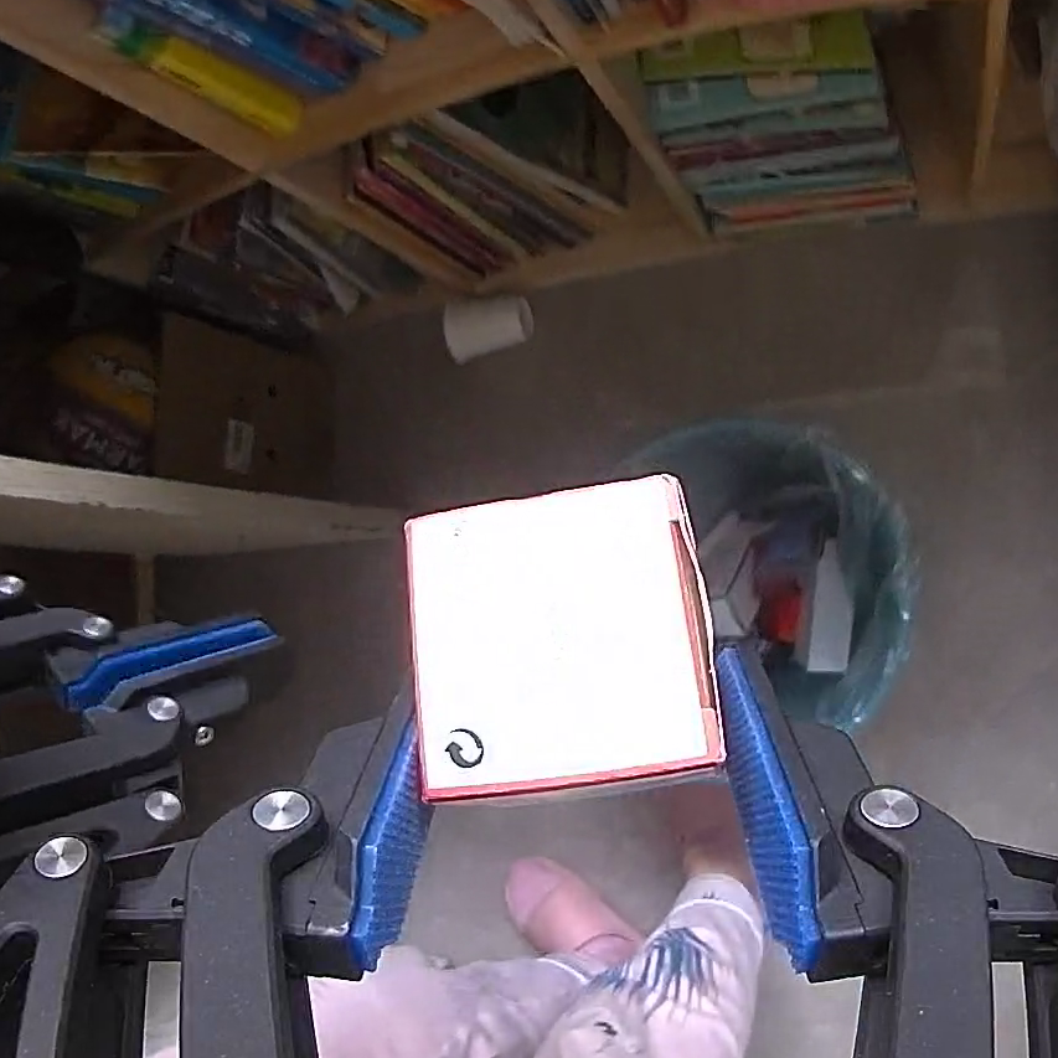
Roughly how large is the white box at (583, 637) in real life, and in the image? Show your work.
True size ~ 4.1 cm
Opposite edges: (409, 658), (713, 623)
Size in the image = sqrt((713 - 409)**2 + (658 - 623)**2) = 306 px
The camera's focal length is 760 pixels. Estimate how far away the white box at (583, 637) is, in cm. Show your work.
Distance from the camera = focal length * true size / size in the image = 760 * 4.1 / 306 = 10.2 cm
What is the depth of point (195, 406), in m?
0.770
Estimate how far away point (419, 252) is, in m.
0.819
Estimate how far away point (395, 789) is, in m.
0.085
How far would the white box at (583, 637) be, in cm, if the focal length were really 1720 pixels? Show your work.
Distance from the camera = focal length * true size / size in the image = 1720 * 4.1 / 306 = 23.0 cm
